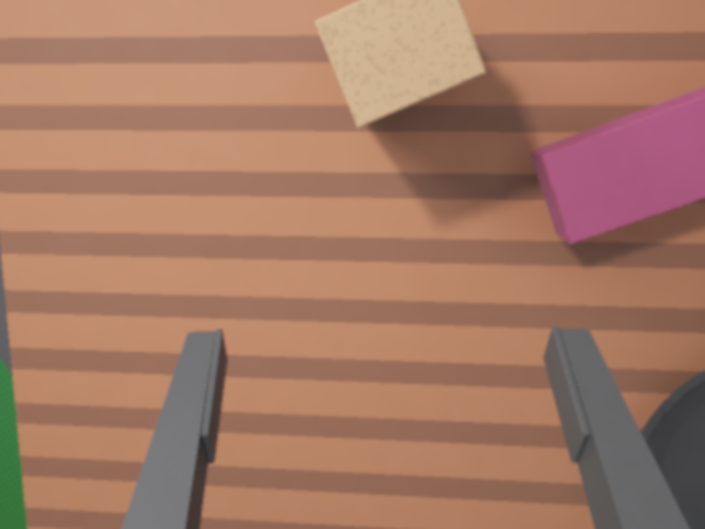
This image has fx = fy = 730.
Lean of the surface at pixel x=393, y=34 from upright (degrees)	90
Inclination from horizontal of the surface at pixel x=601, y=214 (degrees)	0
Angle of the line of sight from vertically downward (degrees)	12
